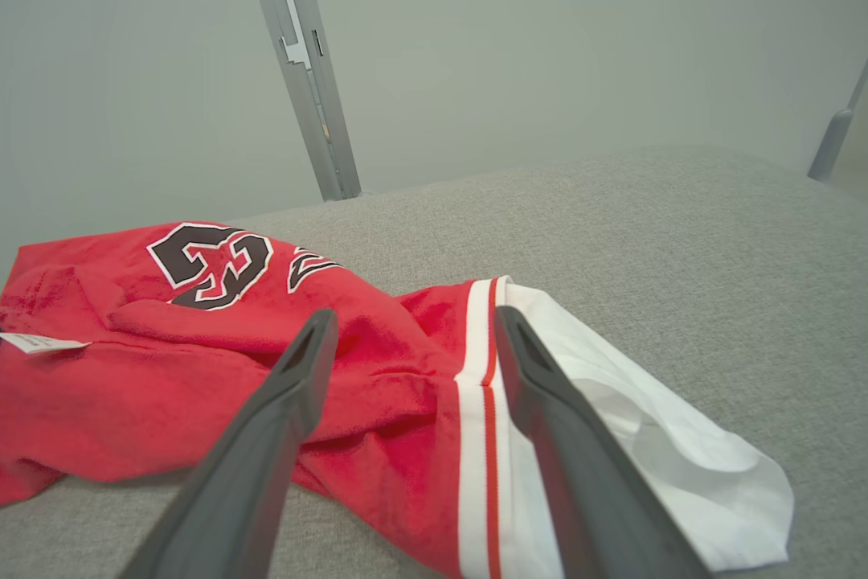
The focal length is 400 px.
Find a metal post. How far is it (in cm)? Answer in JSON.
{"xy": [313, 96], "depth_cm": 63.3}
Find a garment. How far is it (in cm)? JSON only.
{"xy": [128, 385], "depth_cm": 17.5}
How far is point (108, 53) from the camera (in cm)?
56.6
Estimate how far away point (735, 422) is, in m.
0.162
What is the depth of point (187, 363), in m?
0.180
